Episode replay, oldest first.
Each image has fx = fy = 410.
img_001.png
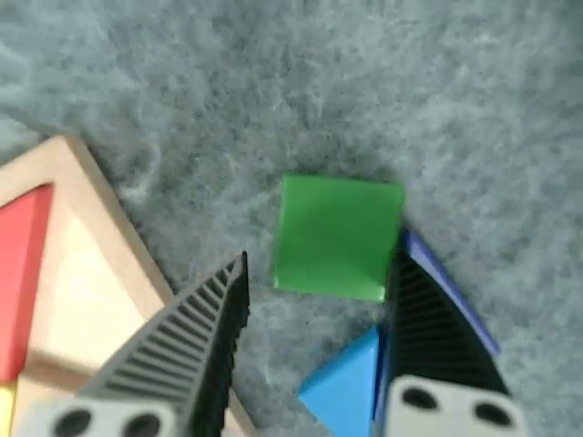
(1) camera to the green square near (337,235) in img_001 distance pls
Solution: approx. 0.119 m
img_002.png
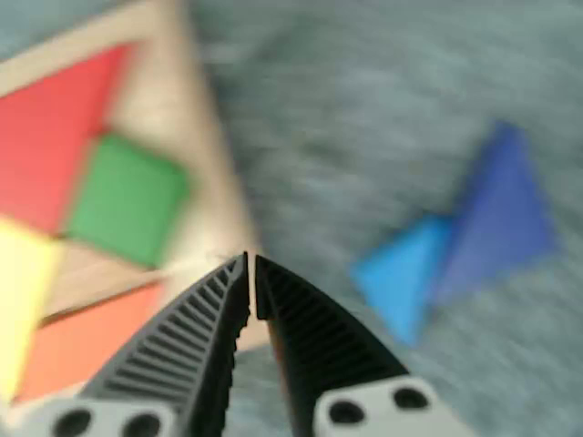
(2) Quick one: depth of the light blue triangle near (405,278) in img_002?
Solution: approx. 0.138 m
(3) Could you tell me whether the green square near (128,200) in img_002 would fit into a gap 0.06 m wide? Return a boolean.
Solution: true
